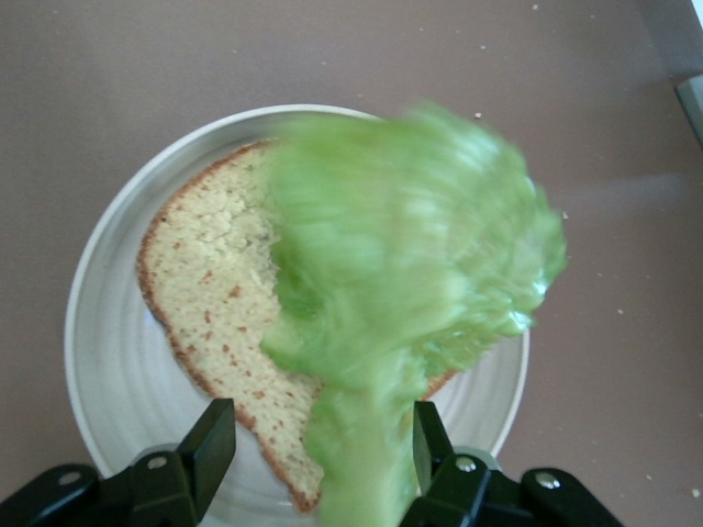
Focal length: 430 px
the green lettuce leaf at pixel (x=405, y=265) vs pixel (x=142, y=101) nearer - the green lettuce leaf at pixel (x=405, y=265)
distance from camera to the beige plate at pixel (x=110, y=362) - 17.3 centimetres
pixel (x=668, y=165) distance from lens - 28.1 centimetres
